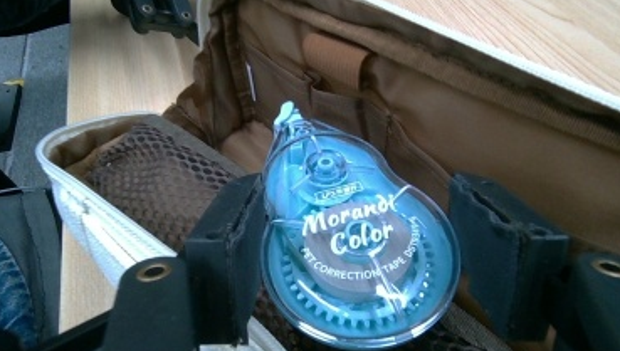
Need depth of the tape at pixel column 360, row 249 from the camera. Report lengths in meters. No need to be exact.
0.08 meters
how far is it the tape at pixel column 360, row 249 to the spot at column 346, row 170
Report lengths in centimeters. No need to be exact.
2 centimeters
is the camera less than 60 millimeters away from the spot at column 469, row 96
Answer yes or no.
No
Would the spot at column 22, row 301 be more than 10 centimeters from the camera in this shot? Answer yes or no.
Yes
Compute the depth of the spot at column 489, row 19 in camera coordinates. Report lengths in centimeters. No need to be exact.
26 centimeters
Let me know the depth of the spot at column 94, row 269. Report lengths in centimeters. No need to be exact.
20 centimeters
